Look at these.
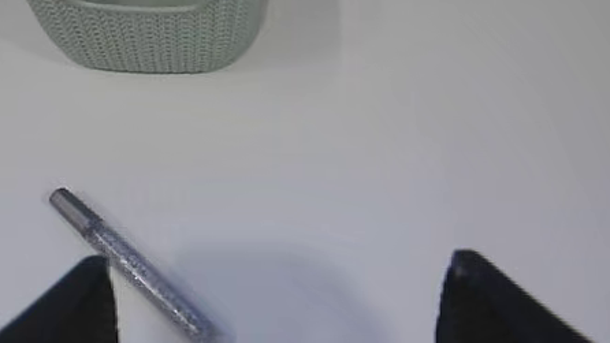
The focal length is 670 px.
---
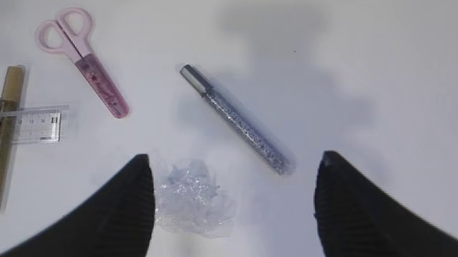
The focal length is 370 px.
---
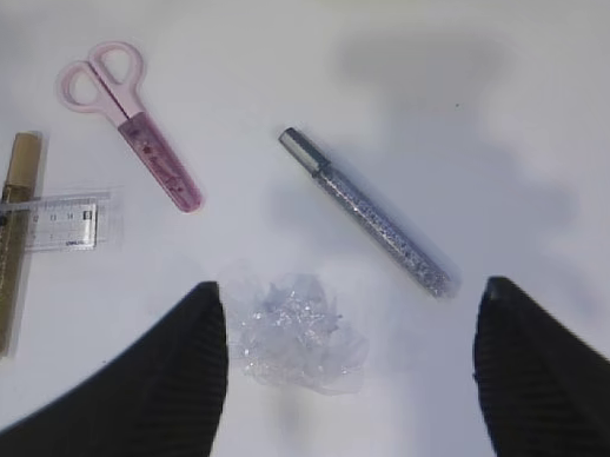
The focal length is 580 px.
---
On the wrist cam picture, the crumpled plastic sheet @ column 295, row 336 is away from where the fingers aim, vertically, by 14.0 cm down.
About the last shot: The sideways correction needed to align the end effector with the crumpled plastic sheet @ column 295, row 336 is 2.7 cm left.
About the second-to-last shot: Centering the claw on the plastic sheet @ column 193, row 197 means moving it 3.1 cm left and 14.7 cm down.
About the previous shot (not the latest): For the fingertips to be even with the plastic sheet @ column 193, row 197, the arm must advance 15.3 cm.
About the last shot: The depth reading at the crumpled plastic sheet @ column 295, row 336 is 32.0 cm.
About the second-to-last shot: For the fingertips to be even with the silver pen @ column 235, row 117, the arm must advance 18.3 cm.
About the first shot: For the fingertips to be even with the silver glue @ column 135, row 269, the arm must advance 20.3 cm.
